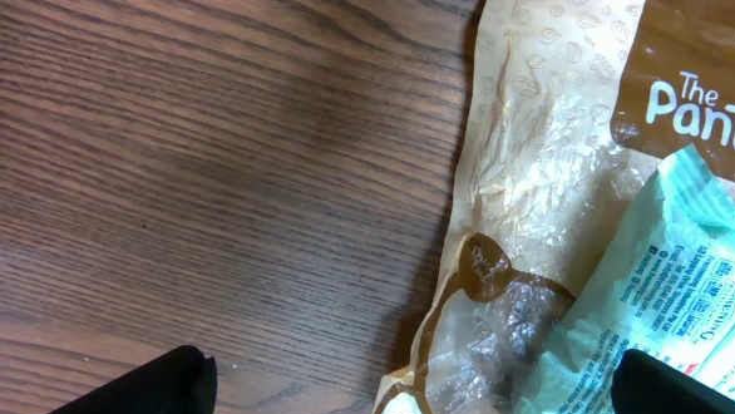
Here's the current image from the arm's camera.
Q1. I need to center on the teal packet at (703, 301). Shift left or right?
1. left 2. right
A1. 2. right

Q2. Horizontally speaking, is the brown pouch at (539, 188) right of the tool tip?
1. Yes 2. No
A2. 1. Yes

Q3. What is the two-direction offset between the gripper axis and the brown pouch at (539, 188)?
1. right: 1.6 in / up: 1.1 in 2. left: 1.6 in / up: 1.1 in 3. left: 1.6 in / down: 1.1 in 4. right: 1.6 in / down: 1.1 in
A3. 1. right: 1.6 in / up: 1.1 in

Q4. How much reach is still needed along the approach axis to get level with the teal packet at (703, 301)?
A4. 0.2 in.

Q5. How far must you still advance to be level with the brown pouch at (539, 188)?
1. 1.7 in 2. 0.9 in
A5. 1. 1.7 in

